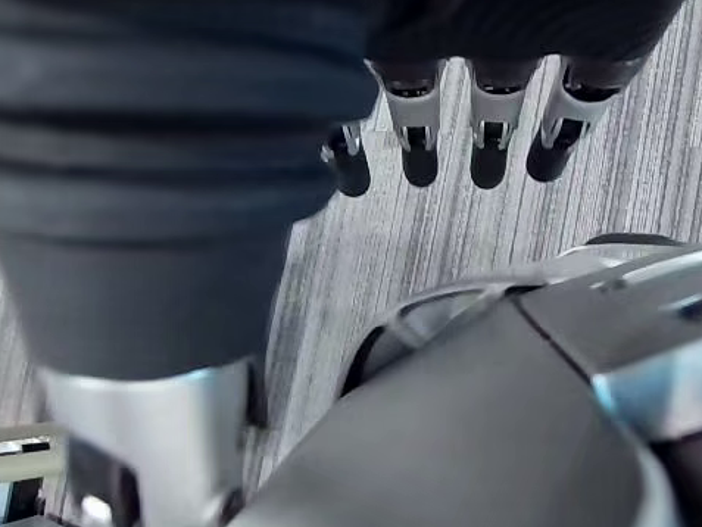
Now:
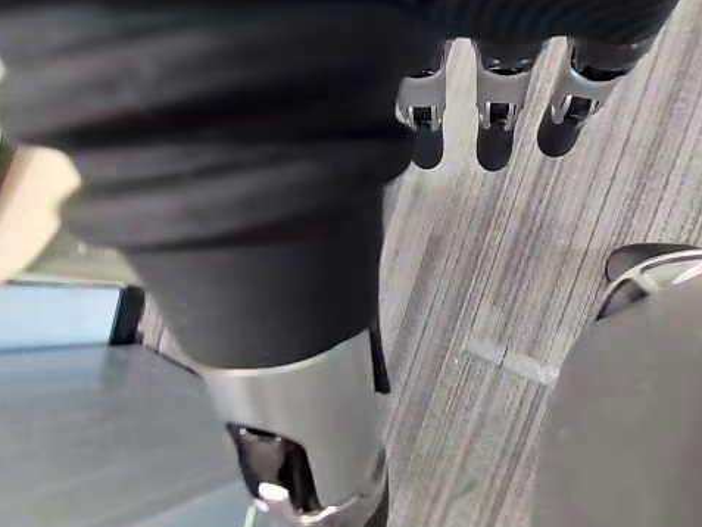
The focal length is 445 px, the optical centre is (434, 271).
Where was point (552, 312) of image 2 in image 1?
hidden
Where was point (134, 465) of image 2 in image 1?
out of view
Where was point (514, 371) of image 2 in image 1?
hidden
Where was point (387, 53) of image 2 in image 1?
on the gripper
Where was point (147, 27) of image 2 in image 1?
on the gripper
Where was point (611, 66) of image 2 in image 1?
on the gripper
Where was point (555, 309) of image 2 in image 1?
hidden
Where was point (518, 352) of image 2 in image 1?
hidden
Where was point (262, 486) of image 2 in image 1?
on the gripper
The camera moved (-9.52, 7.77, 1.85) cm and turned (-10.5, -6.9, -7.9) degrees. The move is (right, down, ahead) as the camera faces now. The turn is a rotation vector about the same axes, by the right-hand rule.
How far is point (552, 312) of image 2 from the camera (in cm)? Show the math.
Same point in image 1: hidden, so can't triangulate
Depth by eye ≈ 56.1 cm
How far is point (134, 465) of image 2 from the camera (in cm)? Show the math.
Same point in image 1: out of view, so can't triangulate
Depth by eye ≈ 54.0 cm
